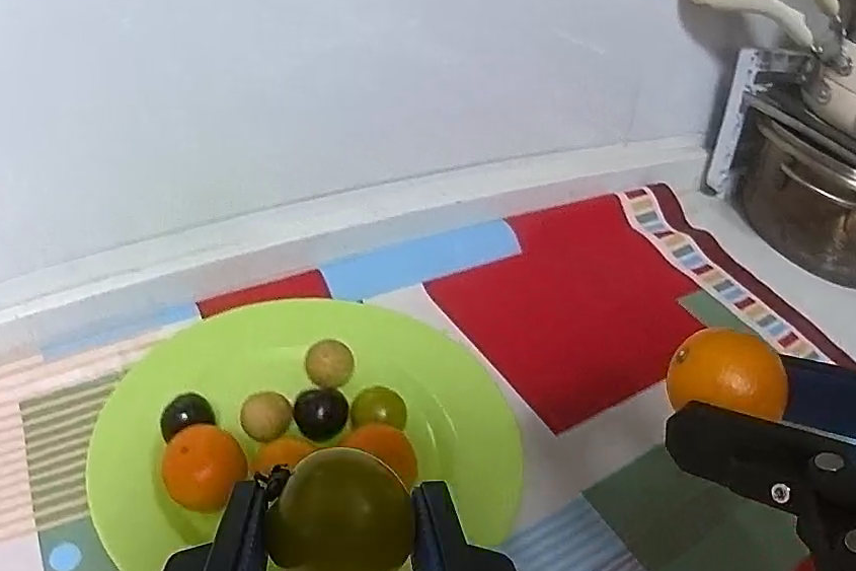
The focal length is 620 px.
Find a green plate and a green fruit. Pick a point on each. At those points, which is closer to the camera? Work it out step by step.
Green plate: pixel (460, 423), depth ≈ 32.1 cm
Green fruit: pixel (342, 514), depth ≈ 10.5 cm
Comparison: 10.5 < 32.1
Answer: green fruit
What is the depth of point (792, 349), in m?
0.380
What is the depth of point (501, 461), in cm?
29.6
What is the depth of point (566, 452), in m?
0.321
